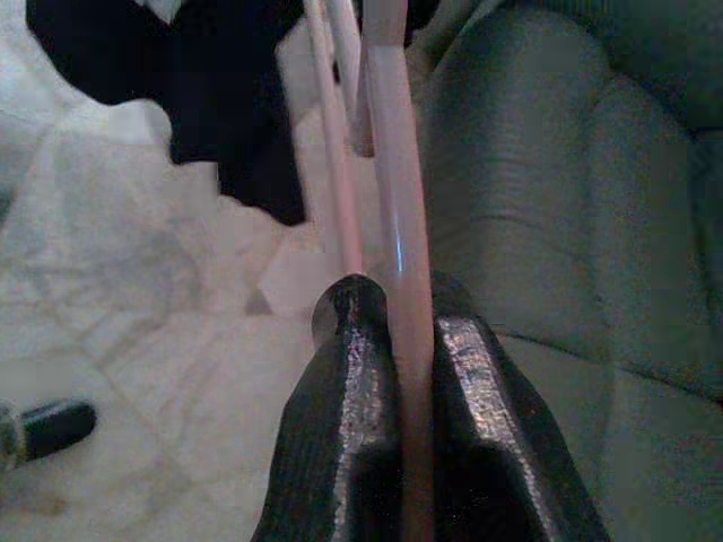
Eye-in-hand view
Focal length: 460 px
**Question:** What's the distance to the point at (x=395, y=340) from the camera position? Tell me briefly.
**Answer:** It's roughly 6.7 centimetres from the lens.

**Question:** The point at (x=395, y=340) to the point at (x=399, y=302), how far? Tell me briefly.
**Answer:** 0.6 centimetres or so.

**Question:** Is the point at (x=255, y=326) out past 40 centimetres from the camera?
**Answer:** Yep.

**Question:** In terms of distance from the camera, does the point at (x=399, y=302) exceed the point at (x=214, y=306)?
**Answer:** Nope.

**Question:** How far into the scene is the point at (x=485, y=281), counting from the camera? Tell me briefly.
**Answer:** About 52.1 centimetres.

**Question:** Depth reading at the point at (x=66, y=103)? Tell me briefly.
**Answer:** That's 75.7 centimetres.

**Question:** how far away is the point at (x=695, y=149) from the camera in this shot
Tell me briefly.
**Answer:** Looks like 83.7 centimetres.

